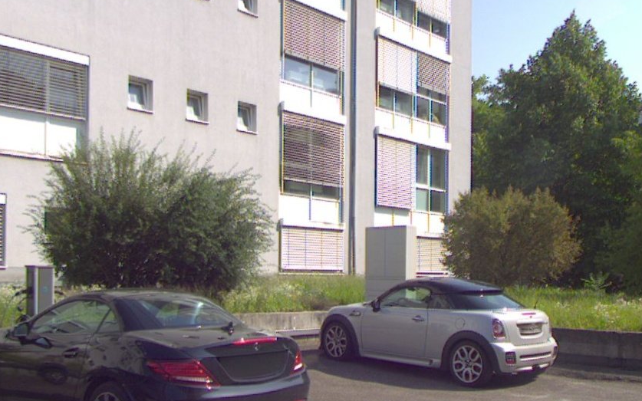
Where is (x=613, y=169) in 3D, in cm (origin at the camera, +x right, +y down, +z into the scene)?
(1360, -136, 3601)

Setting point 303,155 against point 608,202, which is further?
point 608,202

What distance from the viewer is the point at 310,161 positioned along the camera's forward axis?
22182mm

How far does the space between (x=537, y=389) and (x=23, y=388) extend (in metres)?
6.18

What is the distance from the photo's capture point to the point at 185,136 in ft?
61.4

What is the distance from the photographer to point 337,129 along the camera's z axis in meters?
23.6

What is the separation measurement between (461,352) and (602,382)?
6.34 feet

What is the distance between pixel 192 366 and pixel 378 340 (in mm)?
5972

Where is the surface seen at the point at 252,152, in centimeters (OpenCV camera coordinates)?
(-182, -121, 2044)

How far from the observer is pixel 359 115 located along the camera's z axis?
23958mm

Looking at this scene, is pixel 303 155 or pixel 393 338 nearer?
pixel 393 338

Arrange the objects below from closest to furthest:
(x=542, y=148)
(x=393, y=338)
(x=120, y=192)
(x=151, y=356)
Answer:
1. (x=151, y=356)
2. (x=393, y=338)
3. (x=120, y=192)
4. (x=542, y=148)

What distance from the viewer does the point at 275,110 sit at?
21.1m

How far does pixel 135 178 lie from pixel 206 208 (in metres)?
1.22

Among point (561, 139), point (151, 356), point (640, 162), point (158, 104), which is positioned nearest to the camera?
point (151, 356)

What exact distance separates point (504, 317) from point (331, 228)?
1290 cm

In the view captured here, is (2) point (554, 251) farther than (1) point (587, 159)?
No

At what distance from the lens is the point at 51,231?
1159 cm

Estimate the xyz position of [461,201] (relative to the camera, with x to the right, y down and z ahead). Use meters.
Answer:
(4.26, 0.03, 23.35)

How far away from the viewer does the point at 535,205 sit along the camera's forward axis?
72.0ft

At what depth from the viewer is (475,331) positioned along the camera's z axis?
9971mm

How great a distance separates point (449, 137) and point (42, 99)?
626 inches

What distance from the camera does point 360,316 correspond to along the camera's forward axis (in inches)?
453
